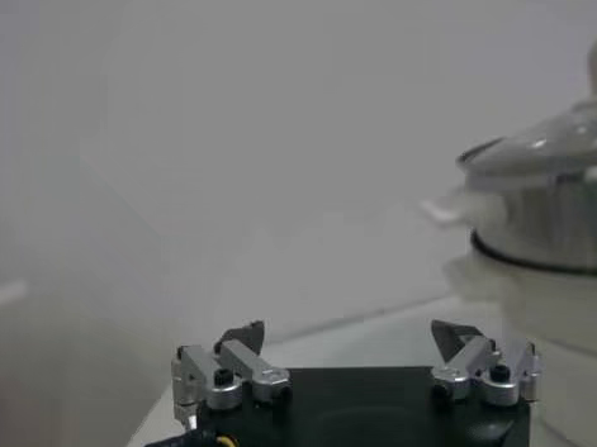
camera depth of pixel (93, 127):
0.594 m
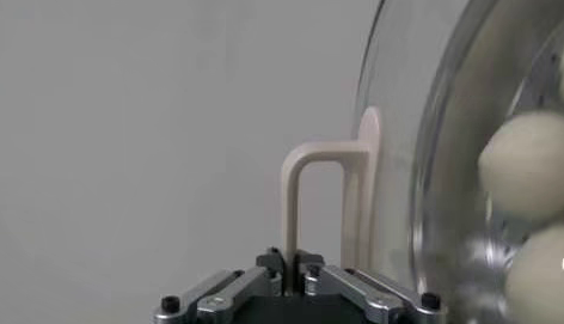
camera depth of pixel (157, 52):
0.482 m
